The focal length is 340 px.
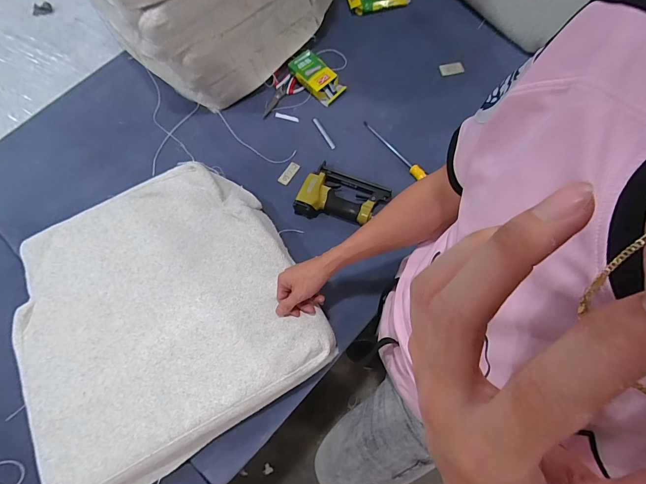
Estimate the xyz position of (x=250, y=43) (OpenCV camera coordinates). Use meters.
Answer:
(-0.168, -0.465, 0.816)

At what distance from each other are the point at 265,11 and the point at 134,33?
28.1cm

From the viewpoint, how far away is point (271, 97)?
0.903 metres

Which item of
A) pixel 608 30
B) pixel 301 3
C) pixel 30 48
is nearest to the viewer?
pixel 608 30

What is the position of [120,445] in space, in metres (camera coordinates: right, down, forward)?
(-0.329, 0.333, 0.559)

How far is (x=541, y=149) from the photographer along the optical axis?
8.50 inches

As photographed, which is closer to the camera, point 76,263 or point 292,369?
point 292,369

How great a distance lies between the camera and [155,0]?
0.656m

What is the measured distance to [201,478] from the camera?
0.630 m

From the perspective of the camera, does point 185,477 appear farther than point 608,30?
Yes

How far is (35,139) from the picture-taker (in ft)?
3.009

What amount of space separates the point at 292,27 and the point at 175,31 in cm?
30.5

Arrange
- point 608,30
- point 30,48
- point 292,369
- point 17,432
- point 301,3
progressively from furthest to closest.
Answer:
point 30,48 → point 301,3 → point 17,432 → point 292,369 → point 608,30

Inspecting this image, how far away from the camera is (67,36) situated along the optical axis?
1.159 metres

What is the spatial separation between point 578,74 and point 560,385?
20.5cm

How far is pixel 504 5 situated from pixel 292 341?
1.001m

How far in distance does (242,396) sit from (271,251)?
0.265 metres

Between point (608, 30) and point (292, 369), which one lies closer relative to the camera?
point (608, 30)

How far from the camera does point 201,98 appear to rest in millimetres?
896

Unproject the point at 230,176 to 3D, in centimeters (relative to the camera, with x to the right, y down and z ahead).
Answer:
(-21.3, -15.1, 80.4)

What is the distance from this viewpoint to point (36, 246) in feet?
2.271

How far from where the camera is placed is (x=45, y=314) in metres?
0.651

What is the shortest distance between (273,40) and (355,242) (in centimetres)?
61.4
